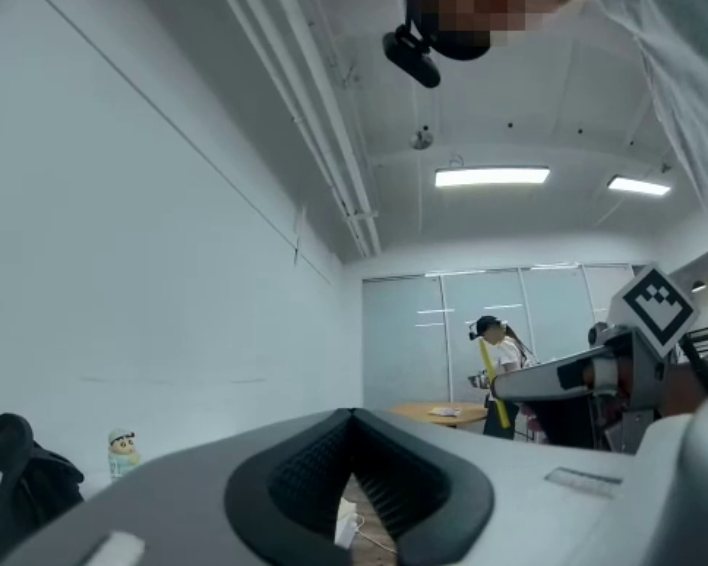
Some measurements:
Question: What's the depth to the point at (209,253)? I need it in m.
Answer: approximately 0.99 m

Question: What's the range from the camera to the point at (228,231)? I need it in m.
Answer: approximately 1.13 m

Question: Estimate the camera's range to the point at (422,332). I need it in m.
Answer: approximately 2.58 m

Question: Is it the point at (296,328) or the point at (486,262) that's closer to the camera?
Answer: the point at (296,328)

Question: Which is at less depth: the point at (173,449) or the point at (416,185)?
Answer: the point at (173,449)

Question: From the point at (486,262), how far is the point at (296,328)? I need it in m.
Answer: approximately 2.55 m

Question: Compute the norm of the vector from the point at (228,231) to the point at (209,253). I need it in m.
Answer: approximately 0.20 m

